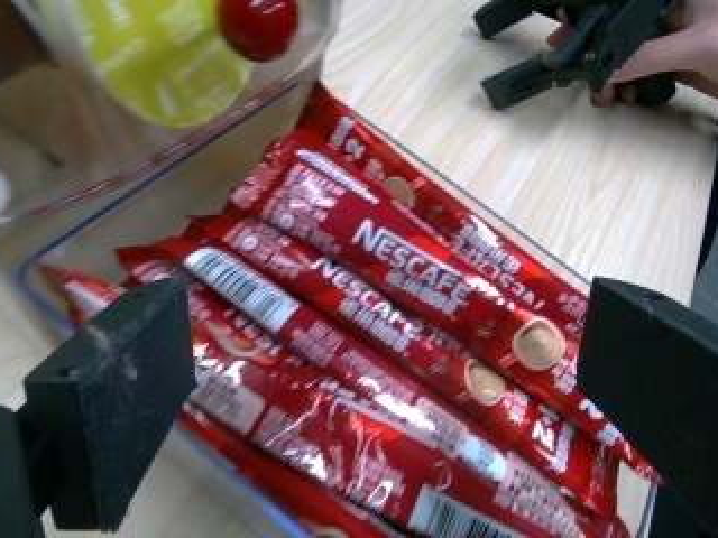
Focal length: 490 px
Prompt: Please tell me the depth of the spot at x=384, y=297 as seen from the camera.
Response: That's 15.4cm.

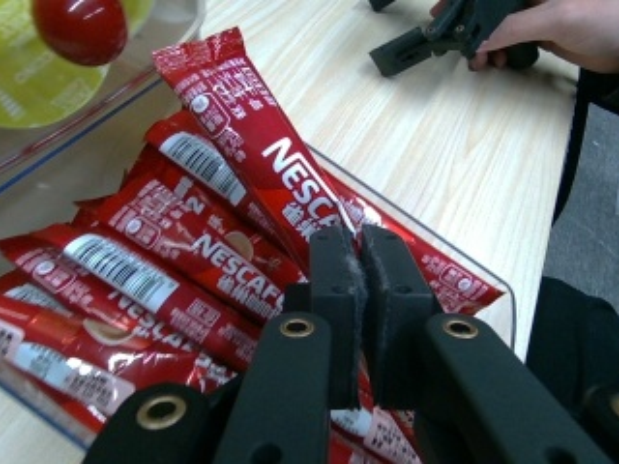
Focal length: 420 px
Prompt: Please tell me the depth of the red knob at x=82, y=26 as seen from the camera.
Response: That's 8.3cm.

